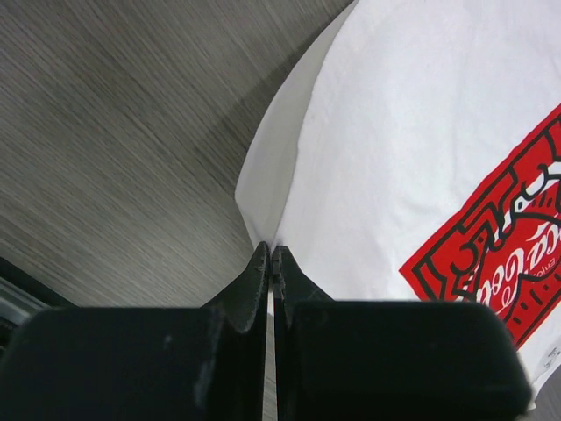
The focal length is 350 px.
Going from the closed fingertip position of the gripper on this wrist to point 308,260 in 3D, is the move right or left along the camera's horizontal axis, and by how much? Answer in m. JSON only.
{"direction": "right", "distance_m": 0.026}

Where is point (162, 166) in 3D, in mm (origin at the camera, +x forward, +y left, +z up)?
(229, 79, 31)

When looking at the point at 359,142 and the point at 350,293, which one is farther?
the point at 350,293

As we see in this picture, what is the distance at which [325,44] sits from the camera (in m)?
0.24

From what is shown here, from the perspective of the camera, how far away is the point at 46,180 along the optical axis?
20.6cm

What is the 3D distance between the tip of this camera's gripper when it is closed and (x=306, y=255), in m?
0.14

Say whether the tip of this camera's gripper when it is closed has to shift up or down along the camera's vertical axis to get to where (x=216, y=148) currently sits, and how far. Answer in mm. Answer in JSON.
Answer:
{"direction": "up", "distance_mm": 62}

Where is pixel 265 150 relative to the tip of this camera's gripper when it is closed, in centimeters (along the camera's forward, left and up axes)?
(9.5, 0.8, 6.2)

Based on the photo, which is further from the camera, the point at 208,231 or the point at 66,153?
the point at 208,231

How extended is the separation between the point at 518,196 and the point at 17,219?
1.477 feet

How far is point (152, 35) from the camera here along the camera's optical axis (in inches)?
8.05

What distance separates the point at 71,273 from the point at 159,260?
0.186 feet

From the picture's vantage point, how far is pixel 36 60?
0.615 ft

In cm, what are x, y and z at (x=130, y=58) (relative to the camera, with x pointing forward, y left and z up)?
(20.4, 9.0, 9.2)

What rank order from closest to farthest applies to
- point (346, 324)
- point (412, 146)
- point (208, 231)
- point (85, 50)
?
point (346, 324)
point (85, 50)
point (208, 231)
point (412, 146)

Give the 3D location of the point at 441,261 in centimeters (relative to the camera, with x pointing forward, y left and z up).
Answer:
(35.3, -16.5, -5.1)

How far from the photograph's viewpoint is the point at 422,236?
0.33 m

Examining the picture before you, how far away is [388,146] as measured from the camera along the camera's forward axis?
0.28 metres

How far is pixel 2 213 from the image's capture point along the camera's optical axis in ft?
0.67

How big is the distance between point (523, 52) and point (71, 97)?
1.225 ft

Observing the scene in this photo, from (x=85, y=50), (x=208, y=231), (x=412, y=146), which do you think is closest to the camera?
(x=85, y=50)

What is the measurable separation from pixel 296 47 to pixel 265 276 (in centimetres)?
18.6

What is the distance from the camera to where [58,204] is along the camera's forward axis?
0.698 feet

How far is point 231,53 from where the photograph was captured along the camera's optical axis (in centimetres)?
22.4

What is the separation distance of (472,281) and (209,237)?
30.1cm

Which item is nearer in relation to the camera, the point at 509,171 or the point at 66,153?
the point at 66,153

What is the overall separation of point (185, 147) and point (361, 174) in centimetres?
14.0
